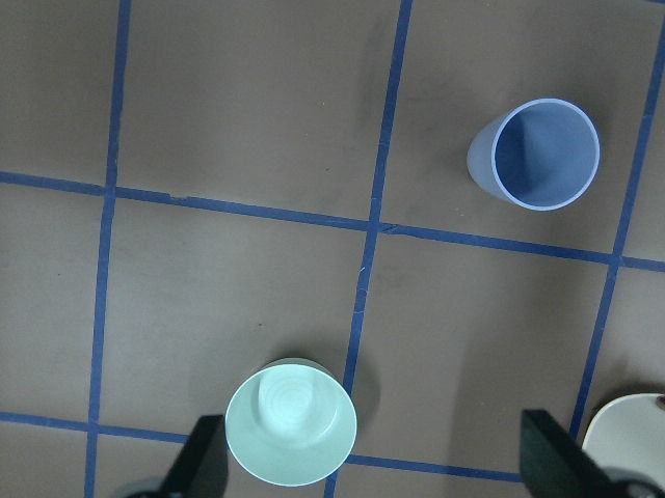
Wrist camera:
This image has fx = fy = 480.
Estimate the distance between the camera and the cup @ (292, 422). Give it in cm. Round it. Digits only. 47
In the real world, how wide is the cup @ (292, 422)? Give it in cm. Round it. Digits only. 11
